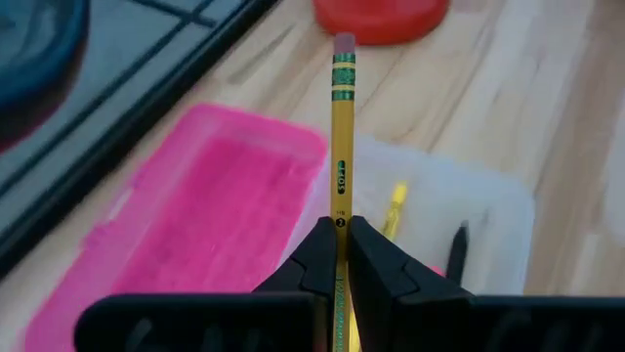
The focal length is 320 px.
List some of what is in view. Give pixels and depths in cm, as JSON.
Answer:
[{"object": "yellow pencil", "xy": [341, 146], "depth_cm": 9.8}]

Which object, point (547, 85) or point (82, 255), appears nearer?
point (82, 255)

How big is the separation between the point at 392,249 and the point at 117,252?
229 mm

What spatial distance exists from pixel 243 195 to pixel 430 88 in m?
0.189

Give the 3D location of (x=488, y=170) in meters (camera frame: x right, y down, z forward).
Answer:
(0.132, -0.006, 0.237)

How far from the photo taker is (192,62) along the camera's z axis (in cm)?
32.4

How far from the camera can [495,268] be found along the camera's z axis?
203mm

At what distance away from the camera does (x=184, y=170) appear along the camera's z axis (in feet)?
0.877

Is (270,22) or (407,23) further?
(270,22)

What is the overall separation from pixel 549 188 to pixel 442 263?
3.88 inches

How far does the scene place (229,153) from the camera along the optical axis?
27.4 centimetres

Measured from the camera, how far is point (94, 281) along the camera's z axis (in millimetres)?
221

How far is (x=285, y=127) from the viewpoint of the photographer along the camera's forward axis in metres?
0.261

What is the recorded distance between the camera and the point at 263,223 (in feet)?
0.789

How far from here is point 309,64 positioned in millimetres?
321

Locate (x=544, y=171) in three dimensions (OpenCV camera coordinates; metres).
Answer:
(0.169, -0.005, 0.230)

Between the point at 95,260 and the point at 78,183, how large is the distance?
85 millimetres

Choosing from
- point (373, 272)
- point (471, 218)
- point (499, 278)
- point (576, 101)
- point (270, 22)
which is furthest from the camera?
point (270, 22)
